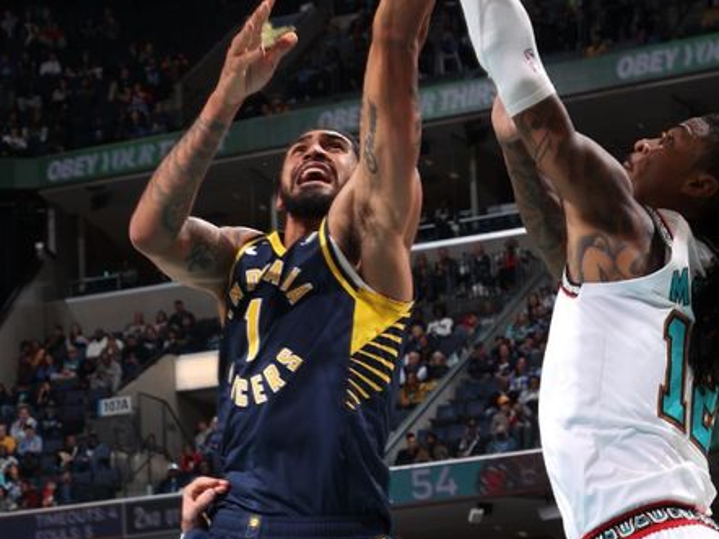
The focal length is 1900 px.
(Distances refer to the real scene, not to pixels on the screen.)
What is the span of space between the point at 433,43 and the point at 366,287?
28.3 meters

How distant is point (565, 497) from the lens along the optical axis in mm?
4917

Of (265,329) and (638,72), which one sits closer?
(265,329)

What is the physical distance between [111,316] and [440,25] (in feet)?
27.6

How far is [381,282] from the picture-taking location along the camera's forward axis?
5893 mm

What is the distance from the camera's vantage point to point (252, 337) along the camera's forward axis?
5.94 m

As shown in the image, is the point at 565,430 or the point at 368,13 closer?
the point at 565,430

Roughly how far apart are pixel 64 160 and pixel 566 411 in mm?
32285

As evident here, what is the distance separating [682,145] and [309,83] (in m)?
30.3

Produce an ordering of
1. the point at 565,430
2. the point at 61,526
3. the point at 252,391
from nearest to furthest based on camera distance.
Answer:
the point at 565,430
the point at 252,391
the point at 61,526

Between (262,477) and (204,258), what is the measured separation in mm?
915

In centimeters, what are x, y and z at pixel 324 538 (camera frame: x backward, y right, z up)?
(-567, -10, -80)

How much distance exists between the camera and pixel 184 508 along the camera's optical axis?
5.74 m

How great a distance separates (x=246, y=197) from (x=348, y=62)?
396 cm

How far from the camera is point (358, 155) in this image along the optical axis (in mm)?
6011

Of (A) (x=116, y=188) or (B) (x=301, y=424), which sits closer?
(B) (x=301, y=424)

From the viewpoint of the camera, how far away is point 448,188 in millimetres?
36732

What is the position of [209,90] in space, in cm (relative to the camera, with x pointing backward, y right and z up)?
(-3850, -306, 364)

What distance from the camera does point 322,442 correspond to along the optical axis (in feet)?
18.7

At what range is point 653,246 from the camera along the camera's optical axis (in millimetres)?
4868

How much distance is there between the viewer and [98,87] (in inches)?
1524

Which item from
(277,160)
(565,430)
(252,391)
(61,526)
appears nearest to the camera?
(565,430)

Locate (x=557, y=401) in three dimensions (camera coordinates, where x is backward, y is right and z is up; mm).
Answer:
(-4899, 506, -338)
